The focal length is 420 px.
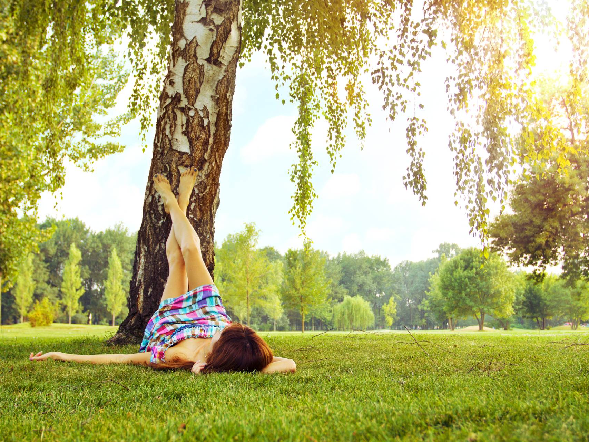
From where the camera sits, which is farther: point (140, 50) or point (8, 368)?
point (140, 50)

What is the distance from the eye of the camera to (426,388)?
2.43 m

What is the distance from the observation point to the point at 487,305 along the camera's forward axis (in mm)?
38721

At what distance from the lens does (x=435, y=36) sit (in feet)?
20.2

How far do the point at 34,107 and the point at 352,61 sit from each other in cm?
939

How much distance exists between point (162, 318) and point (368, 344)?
3.41 metres

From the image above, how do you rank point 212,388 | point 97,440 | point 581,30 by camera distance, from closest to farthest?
point 97,440, point 212,388, point 581,30

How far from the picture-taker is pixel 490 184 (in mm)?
5995

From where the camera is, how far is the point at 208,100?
5.22 meters

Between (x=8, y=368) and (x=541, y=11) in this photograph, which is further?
(x=541, y=11)

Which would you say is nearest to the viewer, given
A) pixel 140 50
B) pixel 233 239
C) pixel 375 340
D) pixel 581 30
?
pixel 581 30

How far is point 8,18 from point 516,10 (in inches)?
492

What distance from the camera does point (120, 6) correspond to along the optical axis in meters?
8.10

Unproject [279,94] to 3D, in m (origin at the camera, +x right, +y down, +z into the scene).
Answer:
(-0.30, -2.48, 8.30)

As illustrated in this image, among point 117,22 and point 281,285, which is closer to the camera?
point 117,22

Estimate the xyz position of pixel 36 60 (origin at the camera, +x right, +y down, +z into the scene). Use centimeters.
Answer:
(-642, -398, 1037)

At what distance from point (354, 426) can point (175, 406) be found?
1015 millimetres

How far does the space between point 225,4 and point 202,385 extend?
462cm

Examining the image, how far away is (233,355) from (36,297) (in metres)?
54.7

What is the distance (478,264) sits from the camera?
126 ft

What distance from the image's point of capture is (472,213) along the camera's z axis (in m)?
6.36

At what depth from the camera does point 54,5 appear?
7040 mm

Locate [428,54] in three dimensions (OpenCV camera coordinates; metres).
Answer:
(1.97, -2.46, 6.31)
